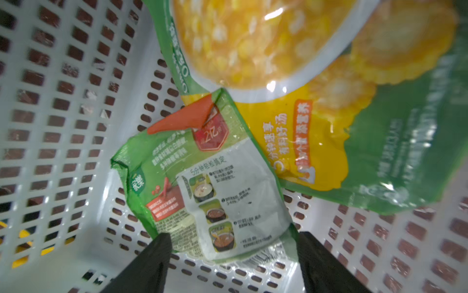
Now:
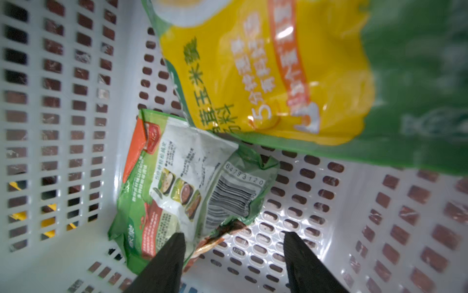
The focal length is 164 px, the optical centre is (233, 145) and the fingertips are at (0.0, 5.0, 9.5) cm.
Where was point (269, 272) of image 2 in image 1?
[250, 283]
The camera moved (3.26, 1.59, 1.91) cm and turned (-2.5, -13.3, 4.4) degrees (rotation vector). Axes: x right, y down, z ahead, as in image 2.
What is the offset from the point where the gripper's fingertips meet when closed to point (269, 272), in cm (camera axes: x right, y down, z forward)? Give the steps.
Match in image 1: (250, 283)
Lens distortion: small
Without the rotation = (250, 283) rotated by (2.5, 13.3, -4.4) degrees = (300, 276)
Disparity in x = 300 − 269 = 31 px
Pixels from centre = 300 − 233 = 67 px
Depth = (focal length × move right − pixels from centre × move ahead) ÷ disparity = (164 × 3.26 − 67 × 1.91) ÷ 31 = (534.64 − 127.97) ÷ 31 = 406.67 ÷ 31 = 13.1 cm
Right of the camera ≈ 2.9 cm
Down from the camera ≈ 9.5 cm
From the fingertips = (right, down, depth) − fingertips = (2.9, 9.5, 13.1) − (0.0, 5.0, 9.5) = (2.9, 4.5, 3.6) cm
Between the fingers? no
